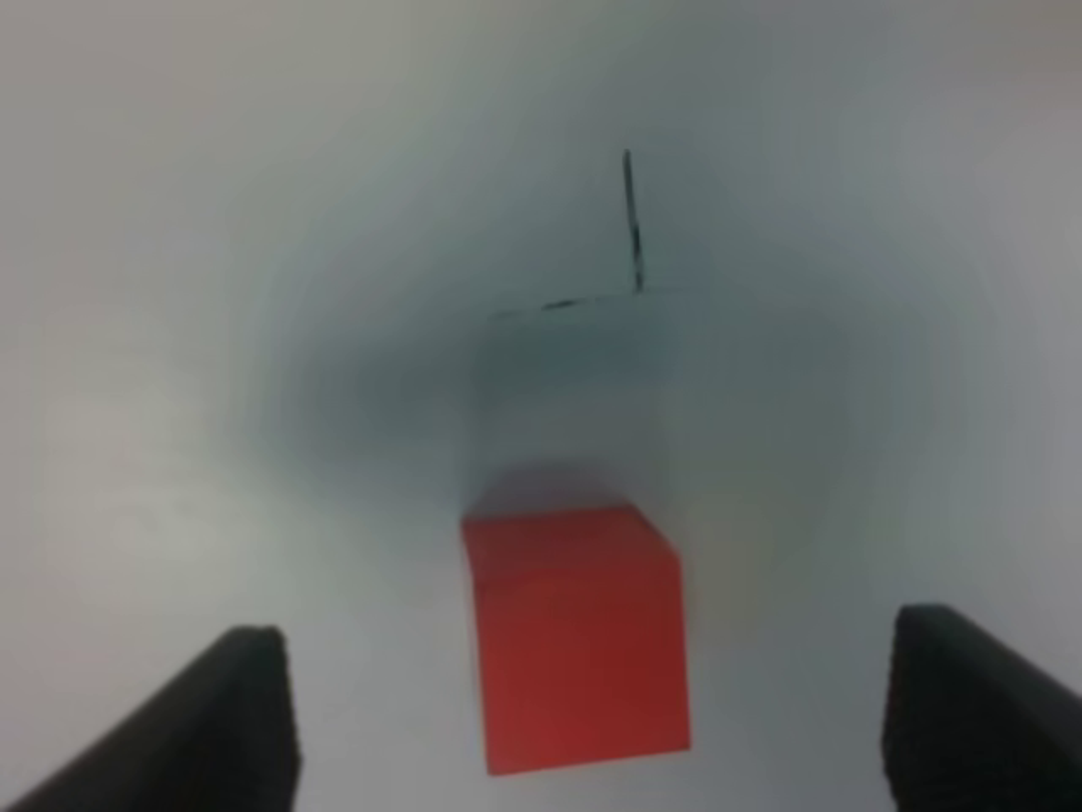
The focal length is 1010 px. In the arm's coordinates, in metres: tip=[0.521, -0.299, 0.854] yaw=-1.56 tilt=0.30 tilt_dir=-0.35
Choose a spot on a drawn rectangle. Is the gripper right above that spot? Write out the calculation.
Drawn rectangle: pixel (633, 279)
Spot straight below the gripper: (503, 494)
Offset right in the image ≈ 0.030 m
Offset up in the image ≈ 0.048 m
Image right, in the arm's axes = (cos(yaw), sin(yaw)) = (cos(-1.56), sin(-1.56)) = (0.011, -1.000)
Image up, in the arm's axes = (-sin(yaw), cos(yaw)) = (1.000, 0.011)
Move = offset right × image right + offset up × image up = 0.030 × (0.011, -1.000) + 0.048 × (1.000, 0.011) = (0.048, -0.029) m
Goal = tip + move = (0.521, -0.299) + (0.048, -0.029) = (0.569, -0.328) m
Distance to move = √(0.048² + (-0.029)²) = 0.056 m
Lined up (within 0.02 m)? 0.056 ≥ 0.02, so no
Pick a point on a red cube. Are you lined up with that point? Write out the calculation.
Red cube: pixel (580, 633)
Spot straight below the gripper: (503, 494)
Offset right in the image ≈ 0.012 m
Offset up in the image ≈ -0.019 m
Image right, in the arm's axes = (cos(yaw), sin(yaw)) = (cos(-1.56), sin(-1.56)) = (0.011, -1.000)
Image up, in the arm's axes = (-sin(yaw), cos(yaw)) = (1.000, 0.011)
Move = offset right × image right + offset up × image up = 0.012 × (0.011, -1.000) + (-0.019) × (1.000, 0.011) = (-0.019, -0.012) m
Goal = tip + move = (0.521, -0.299) + (-0.019, -0.012) = (0.502, -0.311) m
Distance to move = √((-0.019)² + (-0.012)²) = 0.022 m
Lined up (within 0.02 m)? 0.022 ≥ 0.02, so no
